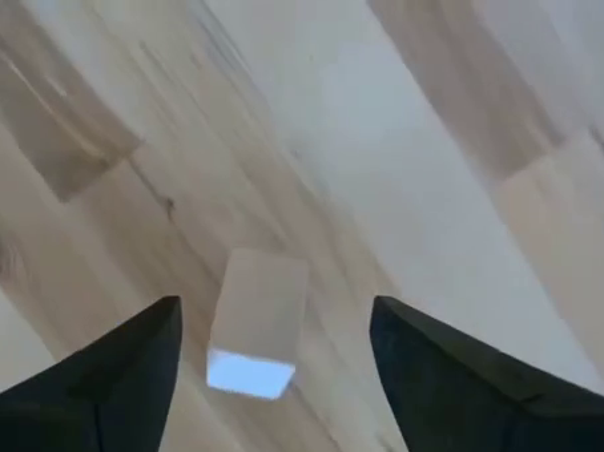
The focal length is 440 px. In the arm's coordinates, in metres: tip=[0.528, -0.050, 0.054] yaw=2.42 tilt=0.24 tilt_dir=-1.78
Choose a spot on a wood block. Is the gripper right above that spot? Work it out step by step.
Wood block: pixel (265, 281)
Where the gripper would land: (283, 284)
Error right in the image ≈ -0.006 m
Error up in the image ≈ 0.000 m
Image right, in the arm's axes = (cos(yaw), sin(yaw)) = (cos(2.42), sin(2.42)) = (-0.751, 0.661)
Image up, in the arm's axes = (-sin(yaw), cos(yaw)) = (-0.661, -0.751)
Move = error right · image right + error up · image up = -0.006 · (-0.751, 0.661) + 0.000 · (-0.661, -0.751) = (0.005, -0.004) m
New position = tip + move = (0.528, -0.050) + (0.005, -0.004) = (0.533, -0.054) m
Length of the move = √(0.005² + (-0.004)²) = 0.006 m
Lined up (within 0.02 m)? 0.006 < 0.02, so yes
